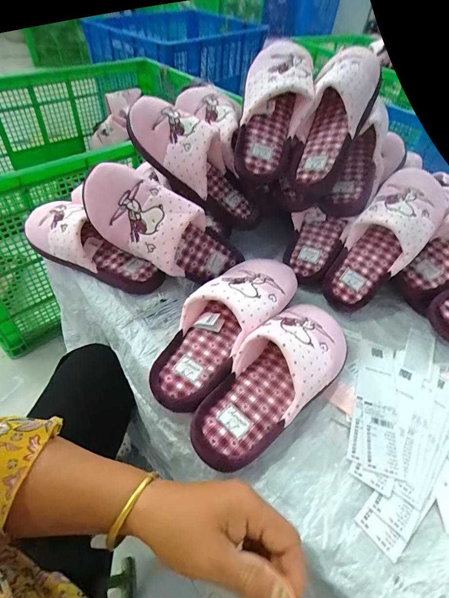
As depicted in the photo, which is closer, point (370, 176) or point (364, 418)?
point (364, 418)

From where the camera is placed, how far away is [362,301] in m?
0.513

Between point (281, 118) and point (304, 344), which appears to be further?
point (281, 118)

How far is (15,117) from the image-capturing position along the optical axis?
3.520 ft

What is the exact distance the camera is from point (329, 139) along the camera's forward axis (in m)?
0.514

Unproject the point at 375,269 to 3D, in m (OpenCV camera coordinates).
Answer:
(0.235, -0.045, 0.517)

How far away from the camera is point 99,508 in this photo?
0.273 m

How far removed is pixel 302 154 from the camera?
0.530 metres

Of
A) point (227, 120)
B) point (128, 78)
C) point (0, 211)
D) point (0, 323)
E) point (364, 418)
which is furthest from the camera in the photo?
point (128, 78)

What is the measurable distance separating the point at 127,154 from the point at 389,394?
0.790 meters

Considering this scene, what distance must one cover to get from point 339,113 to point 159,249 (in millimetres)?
357

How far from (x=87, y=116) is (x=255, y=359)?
1531mm

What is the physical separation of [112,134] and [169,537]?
1267mm

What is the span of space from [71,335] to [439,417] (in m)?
0.695

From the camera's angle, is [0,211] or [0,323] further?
[0,323]

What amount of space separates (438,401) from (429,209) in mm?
279

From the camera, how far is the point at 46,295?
93.5 cm

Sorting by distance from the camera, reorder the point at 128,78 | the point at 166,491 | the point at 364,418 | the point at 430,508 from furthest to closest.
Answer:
the point at 128,78, the point at 364,418, the point at 430,508, the point at 166,491

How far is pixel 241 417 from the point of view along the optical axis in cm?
37.2

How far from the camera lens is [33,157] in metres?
1.147

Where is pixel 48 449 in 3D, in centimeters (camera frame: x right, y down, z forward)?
(-15.3, 13.1, 29.0)

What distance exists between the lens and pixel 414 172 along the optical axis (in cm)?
54.8

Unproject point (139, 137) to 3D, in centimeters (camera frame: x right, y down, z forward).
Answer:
(-14.3, -27.4, 56.5)
